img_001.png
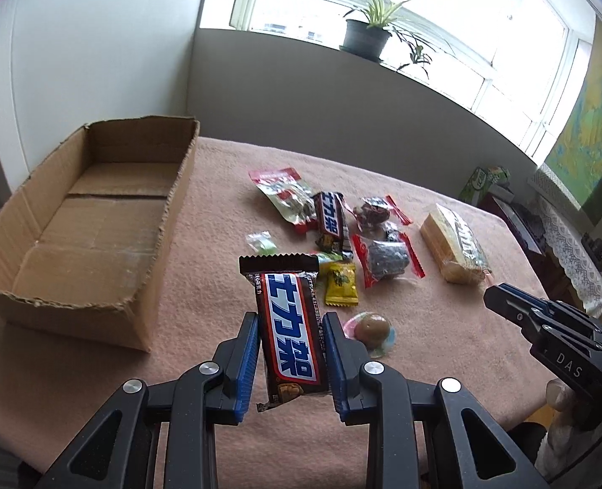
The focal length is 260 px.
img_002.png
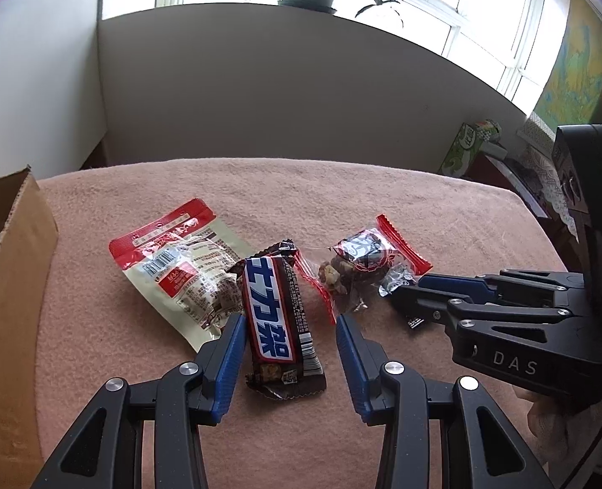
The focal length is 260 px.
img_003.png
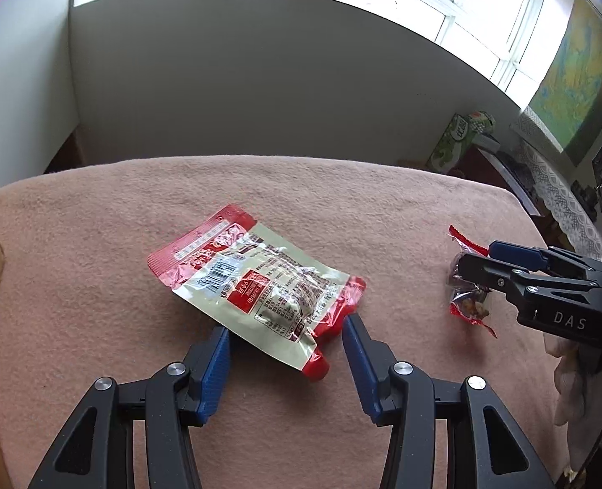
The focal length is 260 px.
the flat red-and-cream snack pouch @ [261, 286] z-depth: 118 mm
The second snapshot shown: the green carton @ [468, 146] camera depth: 700 mm
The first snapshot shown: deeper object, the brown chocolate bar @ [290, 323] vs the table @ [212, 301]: the table
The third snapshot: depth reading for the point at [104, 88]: 370 mm
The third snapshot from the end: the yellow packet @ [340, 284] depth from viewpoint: 214 mm
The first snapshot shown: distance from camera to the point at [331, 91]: 668 mm
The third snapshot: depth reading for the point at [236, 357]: 109 mm
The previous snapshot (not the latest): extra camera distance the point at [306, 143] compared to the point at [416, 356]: 541 mm
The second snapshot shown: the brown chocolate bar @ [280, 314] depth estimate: 118 mm
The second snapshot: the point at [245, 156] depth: 665 mm
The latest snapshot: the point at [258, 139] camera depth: 623 mm
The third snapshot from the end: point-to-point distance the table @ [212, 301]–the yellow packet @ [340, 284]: 104 mm
